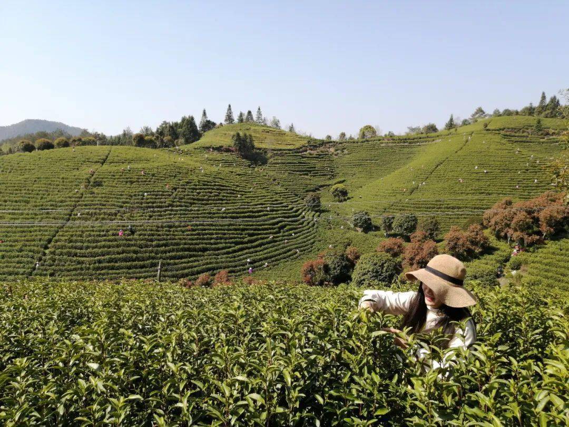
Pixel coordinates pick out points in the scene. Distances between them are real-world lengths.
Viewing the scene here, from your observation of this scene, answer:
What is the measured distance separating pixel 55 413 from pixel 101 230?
3150 cm

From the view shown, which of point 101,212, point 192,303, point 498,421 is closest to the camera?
point 498,421

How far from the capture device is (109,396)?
2162mm

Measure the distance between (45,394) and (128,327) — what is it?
60.6 inches

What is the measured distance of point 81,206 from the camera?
32.0m

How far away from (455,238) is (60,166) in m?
44.9

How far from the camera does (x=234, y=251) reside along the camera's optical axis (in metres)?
31.0

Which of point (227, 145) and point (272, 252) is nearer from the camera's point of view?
point (272, 252)

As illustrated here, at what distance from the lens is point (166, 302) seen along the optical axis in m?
4.86

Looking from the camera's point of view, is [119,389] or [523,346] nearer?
[119,389]

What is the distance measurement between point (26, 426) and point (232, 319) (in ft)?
5.74

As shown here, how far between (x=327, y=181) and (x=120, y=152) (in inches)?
1344

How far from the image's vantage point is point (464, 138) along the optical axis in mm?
57750

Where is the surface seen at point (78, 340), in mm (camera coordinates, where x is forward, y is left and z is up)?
(2711, 1795, -1106)

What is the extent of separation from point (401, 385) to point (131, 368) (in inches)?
74.0

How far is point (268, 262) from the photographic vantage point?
30.5 metres

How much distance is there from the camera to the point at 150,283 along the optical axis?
7.80m

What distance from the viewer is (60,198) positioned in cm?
3262

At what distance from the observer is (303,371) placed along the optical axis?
7.11ft

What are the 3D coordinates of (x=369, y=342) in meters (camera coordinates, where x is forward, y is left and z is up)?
(2.29, -0.62, -0.95)

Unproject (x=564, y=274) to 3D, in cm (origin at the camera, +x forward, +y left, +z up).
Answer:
(1970, -1776, -389)

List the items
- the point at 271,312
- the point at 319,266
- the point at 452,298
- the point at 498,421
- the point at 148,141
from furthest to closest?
the point at 148,141 → the point at 319,266 → the point at 271,312 → the point at 452,298 → the point at 498,421
